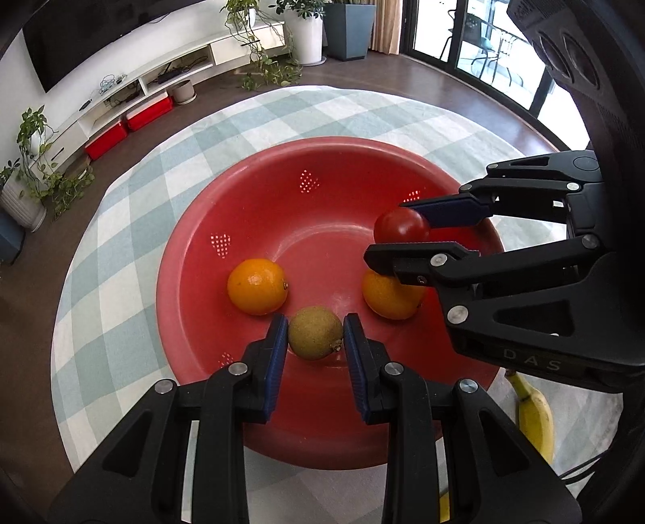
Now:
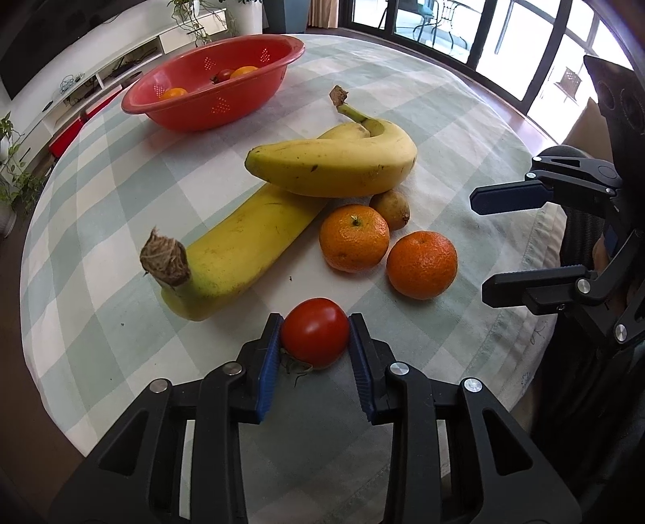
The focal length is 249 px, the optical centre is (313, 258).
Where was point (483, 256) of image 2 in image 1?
out of view
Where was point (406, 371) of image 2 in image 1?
on the gripper
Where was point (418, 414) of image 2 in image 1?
on the gripper
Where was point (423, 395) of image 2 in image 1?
on the gripper
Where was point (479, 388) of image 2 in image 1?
on the gripper
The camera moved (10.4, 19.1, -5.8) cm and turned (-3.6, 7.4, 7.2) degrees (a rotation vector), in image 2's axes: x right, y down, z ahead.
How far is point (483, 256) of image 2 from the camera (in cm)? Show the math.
Match in image 1: out of view, so can't triangulate
Depth by eye ≈ 14.3 cm
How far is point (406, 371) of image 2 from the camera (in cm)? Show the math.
Match in image 1: it moves with the camera, so can't triangulate
Depth by eye ≈ 7.3 cm
